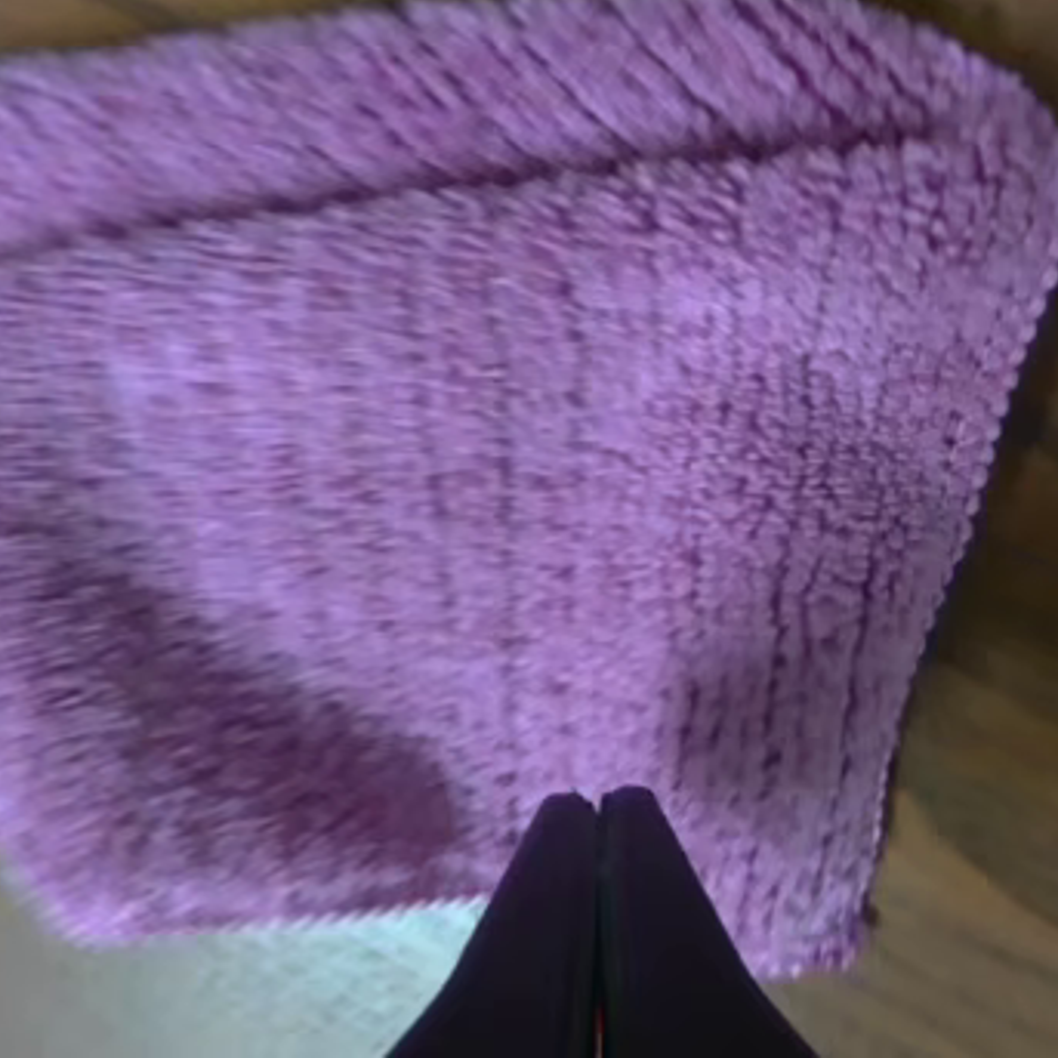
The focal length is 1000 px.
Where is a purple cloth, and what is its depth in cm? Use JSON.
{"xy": [300, 411], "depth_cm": 11.5}
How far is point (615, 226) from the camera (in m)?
0.102
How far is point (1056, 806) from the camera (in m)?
0.108
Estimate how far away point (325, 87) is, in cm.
11.0
